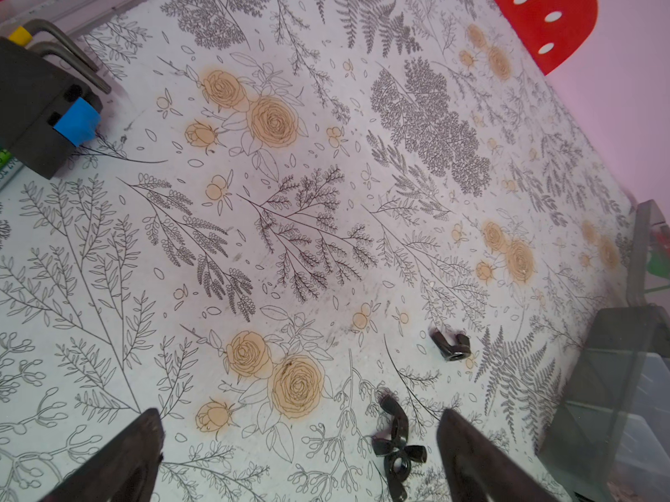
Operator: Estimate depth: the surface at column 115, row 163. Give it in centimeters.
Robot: roughly 16.2 cm
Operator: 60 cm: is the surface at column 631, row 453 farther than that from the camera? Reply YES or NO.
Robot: NO
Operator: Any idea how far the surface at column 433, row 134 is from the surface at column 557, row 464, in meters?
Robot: roughly 0.302 m
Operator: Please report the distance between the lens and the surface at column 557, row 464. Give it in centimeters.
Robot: roughly 26.6 cm
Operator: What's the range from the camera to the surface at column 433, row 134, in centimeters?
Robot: roughly 29.6 cm
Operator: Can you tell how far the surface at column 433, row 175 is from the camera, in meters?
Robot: roughly 0.286 m
